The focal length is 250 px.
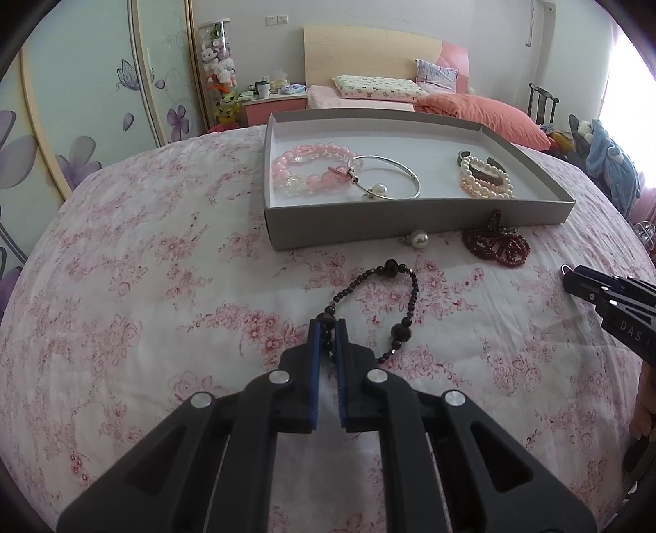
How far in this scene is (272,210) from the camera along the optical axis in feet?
0.45

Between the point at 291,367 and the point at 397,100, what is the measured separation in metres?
1.85

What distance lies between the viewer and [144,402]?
0.10 m

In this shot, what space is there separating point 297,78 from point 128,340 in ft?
7.14

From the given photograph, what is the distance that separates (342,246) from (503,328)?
120 mm

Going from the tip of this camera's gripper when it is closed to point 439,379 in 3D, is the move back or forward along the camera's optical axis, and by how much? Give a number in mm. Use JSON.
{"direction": "back", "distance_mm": 20}

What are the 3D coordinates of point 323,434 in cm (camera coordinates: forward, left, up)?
(9.6, 0.1, -7.5)

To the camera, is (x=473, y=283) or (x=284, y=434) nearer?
(x=284, y=434)

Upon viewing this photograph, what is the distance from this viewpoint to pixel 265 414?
6.2 centimetres

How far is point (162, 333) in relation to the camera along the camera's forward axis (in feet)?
0.41

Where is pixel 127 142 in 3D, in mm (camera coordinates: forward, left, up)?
(797, 940, 589)

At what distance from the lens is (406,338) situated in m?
0.12

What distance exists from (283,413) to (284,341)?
2.35 inches

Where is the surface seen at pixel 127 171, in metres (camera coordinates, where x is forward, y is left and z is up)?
(0.274, 0.305, 0.147)

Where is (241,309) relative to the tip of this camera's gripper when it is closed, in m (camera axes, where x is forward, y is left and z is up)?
(0.007, 0.048, 0.011)

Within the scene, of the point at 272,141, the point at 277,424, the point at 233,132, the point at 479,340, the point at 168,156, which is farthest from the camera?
the point at 233,132

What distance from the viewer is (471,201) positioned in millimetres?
150

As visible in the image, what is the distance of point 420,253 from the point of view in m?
0.16

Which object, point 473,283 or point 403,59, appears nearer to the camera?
point 473,283

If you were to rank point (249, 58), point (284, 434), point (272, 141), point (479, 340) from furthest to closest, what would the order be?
point (249, 58), point (272, 141), point (479, 340), point (284, 434)

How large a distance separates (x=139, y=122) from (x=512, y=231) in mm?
1492

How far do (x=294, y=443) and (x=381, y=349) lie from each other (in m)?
0.06

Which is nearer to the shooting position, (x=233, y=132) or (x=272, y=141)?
(x=272, y=141)

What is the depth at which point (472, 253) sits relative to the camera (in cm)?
16.4

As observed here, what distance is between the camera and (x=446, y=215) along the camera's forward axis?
0.521 feet

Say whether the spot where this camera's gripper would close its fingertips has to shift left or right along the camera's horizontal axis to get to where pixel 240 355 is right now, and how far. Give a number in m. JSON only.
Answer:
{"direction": "left", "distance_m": 0.044}

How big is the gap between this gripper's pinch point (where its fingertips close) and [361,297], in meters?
0.03
